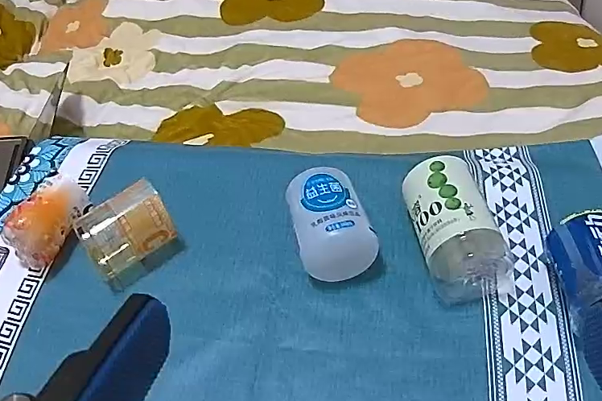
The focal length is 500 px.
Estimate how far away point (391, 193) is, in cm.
45.6
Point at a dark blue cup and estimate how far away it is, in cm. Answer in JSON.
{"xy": [600, 261], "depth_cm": 32.2}
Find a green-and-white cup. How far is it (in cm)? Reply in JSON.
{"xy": [453, 229], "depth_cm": 35.0}
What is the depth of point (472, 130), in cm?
80.3
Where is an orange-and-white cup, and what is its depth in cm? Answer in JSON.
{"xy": [43, 222], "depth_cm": 36.3}
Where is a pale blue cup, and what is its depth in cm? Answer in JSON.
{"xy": [335, 225], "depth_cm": 35.4}
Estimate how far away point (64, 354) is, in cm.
32.1
